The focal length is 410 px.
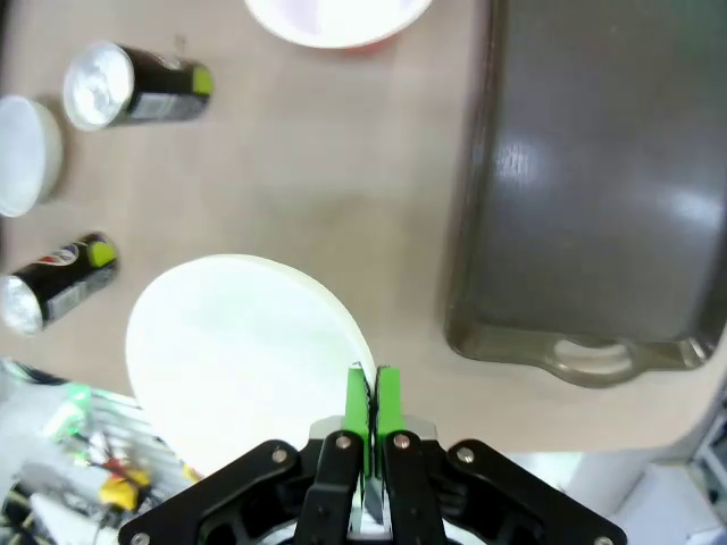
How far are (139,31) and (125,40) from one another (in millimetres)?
15

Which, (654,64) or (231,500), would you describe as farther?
(654,64)

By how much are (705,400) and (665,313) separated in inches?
6.45

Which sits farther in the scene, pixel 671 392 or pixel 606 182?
pixel 671 392

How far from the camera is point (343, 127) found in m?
0.29

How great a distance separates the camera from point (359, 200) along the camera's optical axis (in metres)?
0.30

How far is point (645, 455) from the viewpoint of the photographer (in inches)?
59.60

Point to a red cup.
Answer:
(337,21)

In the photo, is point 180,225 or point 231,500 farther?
point 180,225

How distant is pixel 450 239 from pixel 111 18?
0.35 m

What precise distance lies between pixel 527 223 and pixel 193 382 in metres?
0.25

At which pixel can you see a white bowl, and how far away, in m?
(244, 358), 0.177 m

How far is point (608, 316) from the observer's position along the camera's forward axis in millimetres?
321

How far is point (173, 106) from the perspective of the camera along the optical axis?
234 millimetres

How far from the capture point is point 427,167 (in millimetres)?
292

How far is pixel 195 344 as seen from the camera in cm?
17.2

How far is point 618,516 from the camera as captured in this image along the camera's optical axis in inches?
63.85

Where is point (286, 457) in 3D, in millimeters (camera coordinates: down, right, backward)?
(45, -21, -99)

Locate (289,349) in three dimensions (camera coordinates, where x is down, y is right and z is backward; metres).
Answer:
(0.029, -0.035, -0.175)
